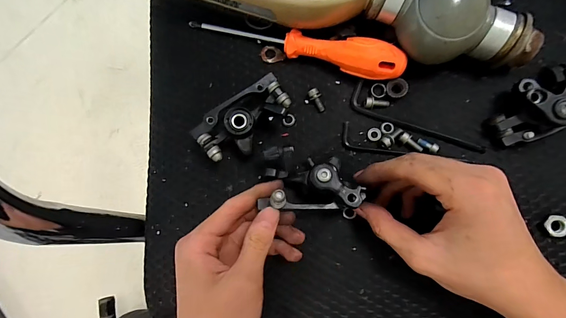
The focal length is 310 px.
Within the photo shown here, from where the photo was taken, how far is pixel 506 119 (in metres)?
0.254

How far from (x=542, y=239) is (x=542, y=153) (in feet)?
0.228

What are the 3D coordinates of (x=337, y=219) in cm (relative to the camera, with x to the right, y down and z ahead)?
(4.7, 5.3, 26.9)

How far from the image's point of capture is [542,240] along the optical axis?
25.0cm

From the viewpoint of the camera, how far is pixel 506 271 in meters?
0.186

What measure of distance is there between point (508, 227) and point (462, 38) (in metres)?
0.142

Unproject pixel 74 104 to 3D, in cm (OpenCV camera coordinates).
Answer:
(-55.3, -14.5, 81.8)

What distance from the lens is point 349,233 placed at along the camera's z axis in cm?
26.7

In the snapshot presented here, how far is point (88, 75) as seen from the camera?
0.819 metres

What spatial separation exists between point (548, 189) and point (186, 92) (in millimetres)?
322

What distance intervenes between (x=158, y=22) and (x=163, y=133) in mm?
119

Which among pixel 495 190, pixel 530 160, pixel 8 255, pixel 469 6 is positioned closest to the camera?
pixel 495 190

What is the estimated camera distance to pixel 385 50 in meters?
0.261

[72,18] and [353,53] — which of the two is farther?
[72,18]

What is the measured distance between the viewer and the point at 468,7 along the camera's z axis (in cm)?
23.5

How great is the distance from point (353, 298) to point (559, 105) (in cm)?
21.5

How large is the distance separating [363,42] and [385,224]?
0.151 metres

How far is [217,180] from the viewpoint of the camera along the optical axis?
28.3cm

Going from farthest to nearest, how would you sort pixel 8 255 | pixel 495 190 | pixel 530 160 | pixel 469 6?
pixel 8 255
pixel 530 160
pixel 469 6
pixel 495 190

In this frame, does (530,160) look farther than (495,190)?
Yes

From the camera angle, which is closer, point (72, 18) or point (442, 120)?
point (442, 120)

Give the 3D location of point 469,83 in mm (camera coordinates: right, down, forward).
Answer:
(166, -67, 277)

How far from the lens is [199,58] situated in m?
0.298
